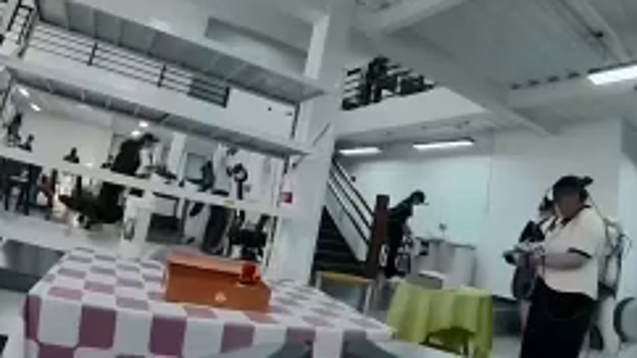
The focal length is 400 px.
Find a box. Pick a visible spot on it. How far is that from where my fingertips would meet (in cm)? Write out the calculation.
Where the fingertips would meet: pixel (351, 334), depth ≈ 11.0 cm
Box: pixel (227, 290), depth ≈ 83.9 cm
Ahead = object depth - fingertip depth = 83.9 - 11.0 = 72.9 cm
Right of the fingertips ≈ -22.1 cm
Down from the fingertips ≈ 25.5 cm
Straight-line distance = √(ahead² + right² + down²) = √(72.9² + (-22.1)² + 25.5²) = 80.3 cm
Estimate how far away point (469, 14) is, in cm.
312.6
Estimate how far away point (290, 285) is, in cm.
132.7
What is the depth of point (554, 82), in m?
3.909
